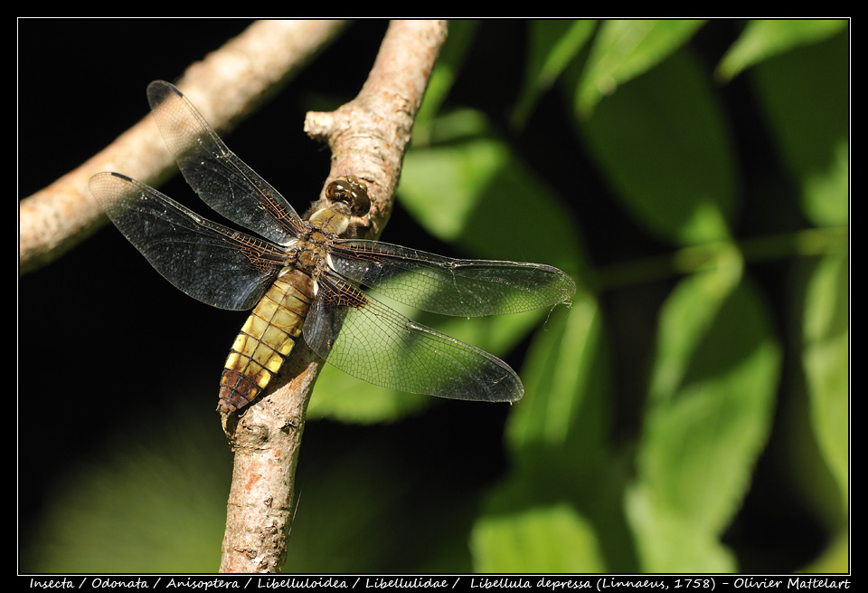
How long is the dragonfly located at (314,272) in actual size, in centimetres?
7.5
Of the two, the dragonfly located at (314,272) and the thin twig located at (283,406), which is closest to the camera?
thin twig
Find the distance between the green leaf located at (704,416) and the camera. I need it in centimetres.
17.1
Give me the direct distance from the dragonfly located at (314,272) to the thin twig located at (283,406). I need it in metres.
0.029
